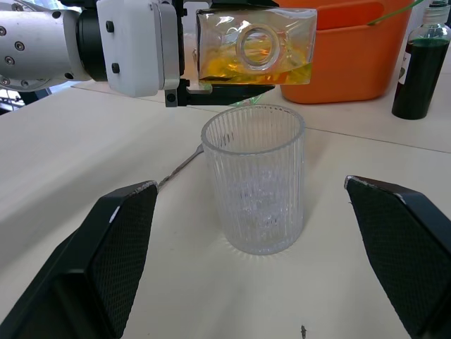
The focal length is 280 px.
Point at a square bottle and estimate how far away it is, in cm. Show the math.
Pixel: (254, 54)
Edges: (196, 46), (313, 46)
Size in pixels = 313 − 196 = 117 px
Real size ≈ 7.5 cm
Depth = focal length × real size ÷ size in pixels = 280 × 7.5 ÷ 117 = 17.9 cm
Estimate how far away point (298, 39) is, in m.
0.174
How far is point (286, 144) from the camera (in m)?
0.156
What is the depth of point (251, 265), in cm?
20.3
